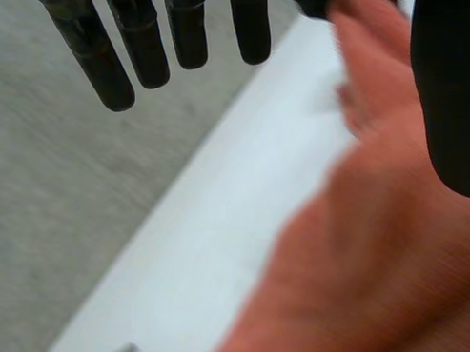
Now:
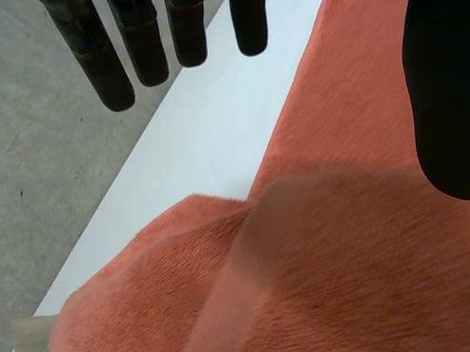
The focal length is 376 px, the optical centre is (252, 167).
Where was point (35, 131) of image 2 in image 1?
[52, 226]
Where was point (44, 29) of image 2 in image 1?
[70, 148]
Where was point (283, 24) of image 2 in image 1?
[242, 167]
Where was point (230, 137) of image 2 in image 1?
[184, 260]
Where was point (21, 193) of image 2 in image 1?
[34, 275]
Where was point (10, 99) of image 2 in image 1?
[37, 201]
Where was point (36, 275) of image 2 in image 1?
[35, 345]
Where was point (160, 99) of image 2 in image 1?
[158, 200]
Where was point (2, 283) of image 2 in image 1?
[7, 349]
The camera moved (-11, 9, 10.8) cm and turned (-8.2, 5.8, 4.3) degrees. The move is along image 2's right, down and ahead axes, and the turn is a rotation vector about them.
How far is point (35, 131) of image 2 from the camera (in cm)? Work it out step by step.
Match in image 1: (52, 226)
Lens distortion: small
Corrected for the turn = (52, 226) rotated by (8.2, -5.8, -4.3) degrees = (7, 191)
Shift in y = 191 - 131 = 60 px
Pixels from centre = 191 - 167 = 24 px
Depth = (focal length × move down - pixels from centre × move ahead) / shift = (376 × 9 - 24 × 10.8) / 60 = (3384 - 259.2) / 60 = 3124.8 / 60 = 52.1 cm
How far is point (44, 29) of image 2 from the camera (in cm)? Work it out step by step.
Match in image 1: (70, 148)
Lens distortion: small
Corrected for the turn = (70, 148) rotated by (8.2, -5.8, -4.3) degrees = (14, 107)
Shift in y = 107 - 29 = 78 px
Pixels from centre = 107 - 167 = -60 px
Depth = (focal length × move down - pixels from centre × move ahead) / shift = (376 × 9 - (-60) × 10.8) / 78 = (3384 - (-648)) / 78 = 4032 / 78 = 51.7 cm
